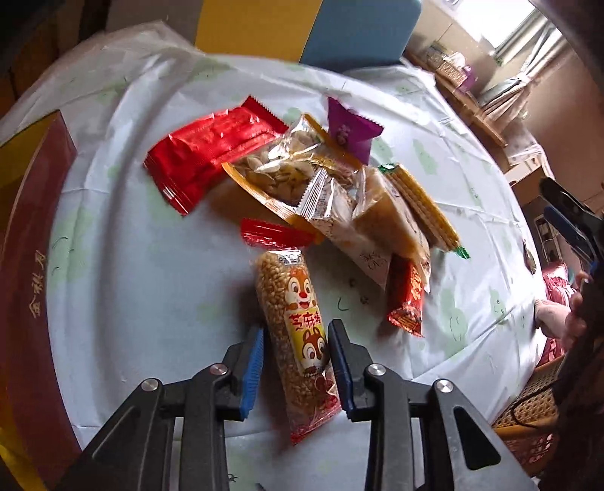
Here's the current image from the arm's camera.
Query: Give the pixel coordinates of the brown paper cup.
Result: not found
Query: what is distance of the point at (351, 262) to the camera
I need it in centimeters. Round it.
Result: 16
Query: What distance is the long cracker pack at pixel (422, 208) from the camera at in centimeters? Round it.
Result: 16
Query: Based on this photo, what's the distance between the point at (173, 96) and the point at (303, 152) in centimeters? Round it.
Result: 15
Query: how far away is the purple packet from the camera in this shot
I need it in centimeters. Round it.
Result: 16
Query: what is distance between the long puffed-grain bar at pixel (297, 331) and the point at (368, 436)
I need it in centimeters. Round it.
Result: 10
